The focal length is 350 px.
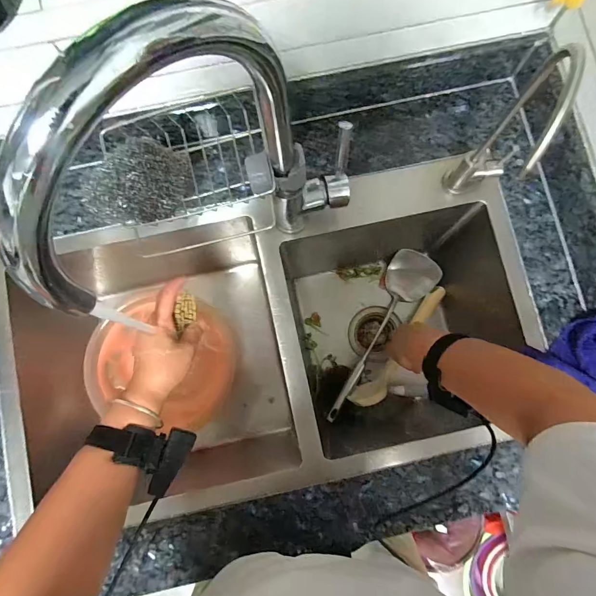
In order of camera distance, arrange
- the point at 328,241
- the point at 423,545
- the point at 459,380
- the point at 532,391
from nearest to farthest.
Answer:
the point at 532,391
the point at 459,380
the point at 328,241
the point at 423,545

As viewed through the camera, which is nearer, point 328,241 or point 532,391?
point 532,391

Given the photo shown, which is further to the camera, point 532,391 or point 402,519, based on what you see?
point 402,519

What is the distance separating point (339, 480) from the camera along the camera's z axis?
46.0cm

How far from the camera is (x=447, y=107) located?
54.8 centimetres

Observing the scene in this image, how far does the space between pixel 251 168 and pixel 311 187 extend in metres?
0.106

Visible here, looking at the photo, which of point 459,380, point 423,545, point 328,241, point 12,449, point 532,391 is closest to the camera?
point 532,391

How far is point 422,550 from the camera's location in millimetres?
940

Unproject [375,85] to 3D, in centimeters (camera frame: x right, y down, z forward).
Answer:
(11.1, -30.2, 51.9)

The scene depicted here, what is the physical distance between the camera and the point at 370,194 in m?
0.537

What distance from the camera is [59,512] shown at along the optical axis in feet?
0.960

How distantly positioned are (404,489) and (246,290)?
45.3 cm

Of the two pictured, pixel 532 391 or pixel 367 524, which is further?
pixel 367 524

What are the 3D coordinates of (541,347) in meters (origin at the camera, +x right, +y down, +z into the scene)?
(0.344, 0.070, 0.490)

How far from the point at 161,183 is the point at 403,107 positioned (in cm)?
38.5

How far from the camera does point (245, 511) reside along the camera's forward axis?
0.457 m

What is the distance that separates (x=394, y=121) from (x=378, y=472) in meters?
0.508

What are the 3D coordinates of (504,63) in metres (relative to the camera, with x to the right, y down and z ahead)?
(0.304, -0.344, 0.533)

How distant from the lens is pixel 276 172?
0.372 metres

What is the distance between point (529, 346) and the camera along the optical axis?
495 millimetres

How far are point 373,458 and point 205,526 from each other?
0.240 metres

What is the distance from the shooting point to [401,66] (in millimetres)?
500

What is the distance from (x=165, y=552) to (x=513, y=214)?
26.43 inches
